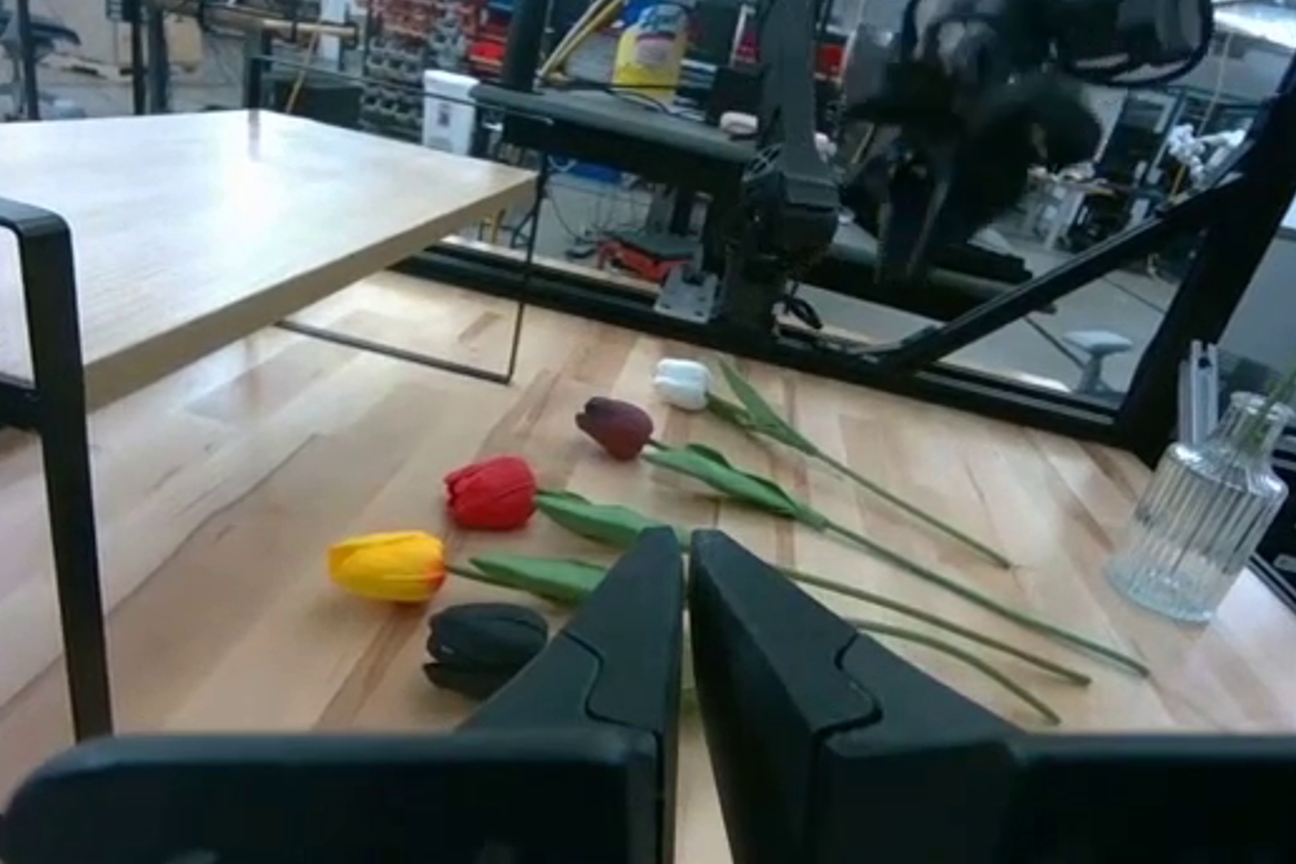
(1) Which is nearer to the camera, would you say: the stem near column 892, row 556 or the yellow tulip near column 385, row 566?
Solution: That's the yellow tulip.
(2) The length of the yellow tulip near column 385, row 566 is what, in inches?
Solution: Best guess, 1.9 inches.
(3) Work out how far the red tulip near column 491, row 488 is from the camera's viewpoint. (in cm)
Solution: Somewhere near 41.5 centimeters.
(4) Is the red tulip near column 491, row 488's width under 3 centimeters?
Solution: no
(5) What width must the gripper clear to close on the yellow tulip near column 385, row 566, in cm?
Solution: That'd be about 2.8 centimeters.
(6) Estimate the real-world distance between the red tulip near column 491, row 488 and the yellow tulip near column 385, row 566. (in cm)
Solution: About 8.5 centimeters apart.
